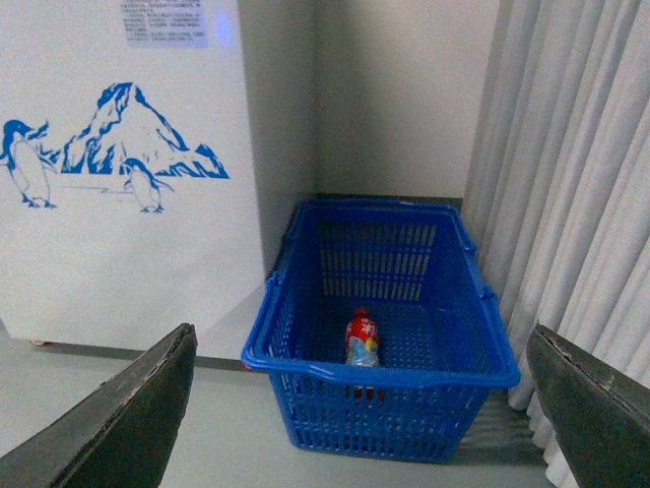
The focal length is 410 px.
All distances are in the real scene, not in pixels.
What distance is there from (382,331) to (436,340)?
0.112m

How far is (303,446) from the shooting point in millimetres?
659

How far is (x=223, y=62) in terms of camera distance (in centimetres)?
46.6

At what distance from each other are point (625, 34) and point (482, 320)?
0.367 metres

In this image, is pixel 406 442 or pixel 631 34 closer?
pixel 631 34

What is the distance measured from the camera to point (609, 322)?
1.520 feet

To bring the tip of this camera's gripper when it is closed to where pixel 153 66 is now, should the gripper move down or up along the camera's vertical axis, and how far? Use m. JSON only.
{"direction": "up", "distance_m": 0.238}

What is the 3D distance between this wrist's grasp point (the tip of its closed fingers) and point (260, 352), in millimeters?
441

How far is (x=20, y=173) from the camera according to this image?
22.25 inches

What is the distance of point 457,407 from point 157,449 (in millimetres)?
523

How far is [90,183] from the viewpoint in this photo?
0.564 m

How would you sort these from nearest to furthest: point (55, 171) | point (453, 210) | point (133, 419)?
point (133, 419)
point (55, 171)
point (453, 210)

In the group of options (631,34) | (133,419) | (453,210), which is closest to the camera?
(133,419)

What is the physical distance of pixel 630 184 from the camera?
1.385 ft

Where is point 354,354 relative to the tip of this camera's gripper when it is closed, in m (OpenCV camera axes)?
(0.048, 0.175, 0.656)

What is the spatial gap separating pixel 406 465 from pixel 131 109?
0.661 meters

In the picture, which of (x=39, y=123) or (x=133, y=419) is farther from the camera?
(x=39, y=123)

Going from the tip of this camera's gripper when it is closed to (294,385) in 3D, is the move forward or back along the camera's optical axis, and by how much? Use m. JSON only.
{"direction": "forward", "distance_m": 0.452}

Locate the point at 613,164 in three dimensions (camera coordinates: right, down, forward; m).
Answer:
(0.321, -0.094, 0.446)

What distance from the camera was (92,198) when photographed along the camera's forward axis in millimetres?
577

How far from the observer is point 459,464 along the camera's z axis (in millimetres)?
647

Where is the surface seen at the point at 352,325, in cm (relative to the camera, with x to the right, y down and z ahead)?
(5.5, 15.4, 81.3)

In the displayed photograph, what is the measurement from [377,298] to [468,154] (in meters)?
0.422

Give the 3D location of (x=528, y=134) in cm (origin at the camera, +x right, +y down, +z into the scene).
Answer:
(32.3, -18.1, 63.7)

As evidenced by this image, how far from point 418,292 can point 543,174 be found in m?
0.407

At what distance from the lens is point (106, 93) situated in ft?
1.623

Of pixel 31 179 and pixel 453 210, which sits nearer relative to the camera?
pixel 31 179
